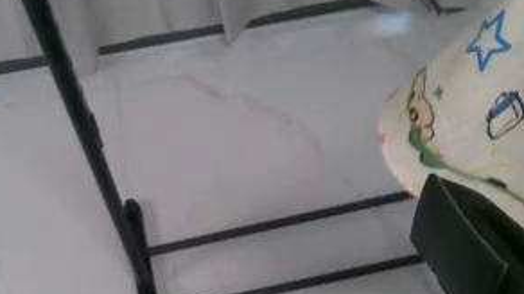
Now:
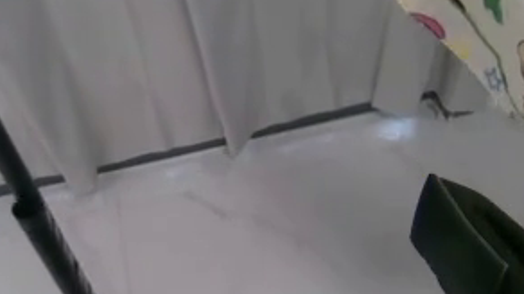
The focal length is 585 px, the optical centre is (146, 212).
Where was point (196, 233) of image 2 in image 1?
[190, 111]
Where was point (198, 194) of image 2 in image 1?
[194, 76]
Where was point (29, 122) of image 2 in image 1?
out of view
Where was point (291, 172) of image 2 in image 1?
[285, 61]
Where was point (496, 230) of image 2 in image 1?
on the gripper
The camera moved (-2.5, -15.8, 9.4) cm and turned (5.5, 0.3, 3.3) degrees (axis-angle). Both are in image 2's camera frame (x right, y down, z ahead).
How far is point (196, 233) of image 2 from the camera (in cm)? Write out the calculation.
In image 1: (190, 111)
Lens distortion: small
Corrected for the turn = (190, 111) rotated by (-5.5, -0.3, -3.3) degrees = (182, 166)
Disparity in y = 166 - 233 = -67 px
Pixels from centre = 166 - 212 = -46 px
Depth = (focal length * move down - pixels from centre * move ahead) / disparity = (585 * (-15.8) - (-46) * 9.4) / (-67) = (-9243 - (-432.4)) / (-67) = -8810.6 / (-67) = 131.5 cm
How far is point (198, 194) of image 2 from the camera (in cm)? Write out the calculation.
In image 1: (194, 76)
Lens distortion: small
Corrected for the turn = (194, 76) rotated by (-5.5, -0.3, -3.3) degrees = (184, 132)
Disparity in y = 132 - 194 = -62 px
Pixels from centre = 132 - 212 = -80 px
Depth = (focal length * move down - pixels from centre * move ahead) / disparity = (585 * (-15.8) - (-80) * 9.4) / (-62) = (-9243 - (-752)) / (-62) = -8491 / (-62) = 137.0 cm
